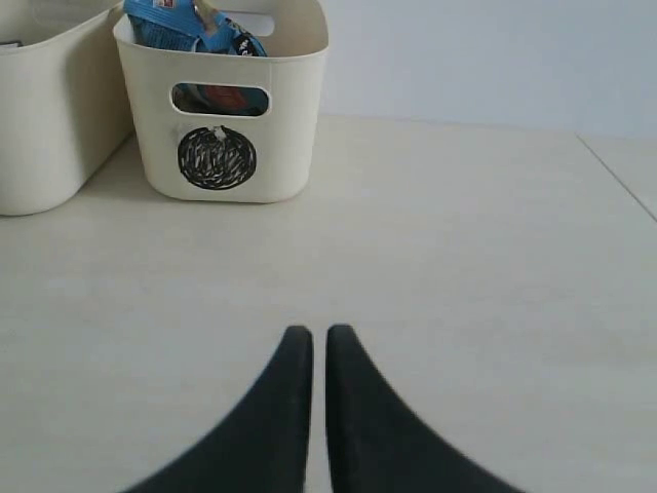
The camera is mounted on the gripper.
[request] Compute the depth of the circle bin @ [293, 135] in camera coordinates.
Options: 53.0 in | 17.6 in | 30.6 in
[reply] 17.6 in
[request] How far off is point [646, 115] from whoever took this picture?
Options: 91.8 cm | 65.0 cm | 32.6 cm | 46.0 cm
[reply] 65.0 cm
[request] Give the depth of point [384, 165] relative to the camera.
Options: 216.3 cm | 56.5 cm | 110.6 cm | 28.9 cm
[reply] 56.5 cm
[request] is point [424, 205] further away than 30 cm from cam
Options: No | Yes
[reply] Yes
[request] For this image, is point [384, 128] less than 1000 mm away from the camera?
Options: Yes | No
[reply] Yes
